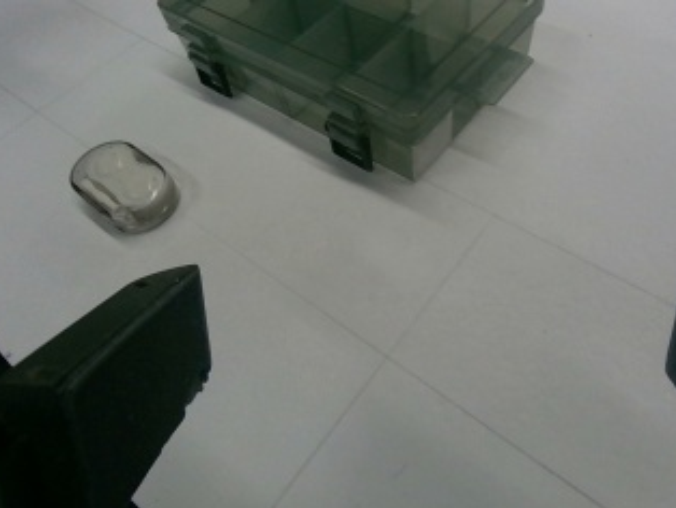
Q1. Estimate the camera's range to the oval case. Report lengths in inches. Roughly is fine. Number only.
A1. 10

Q2. Before the grasp: does the oval case fit within a 4 inches grip aperture? Answer yes or no.
A2. yes

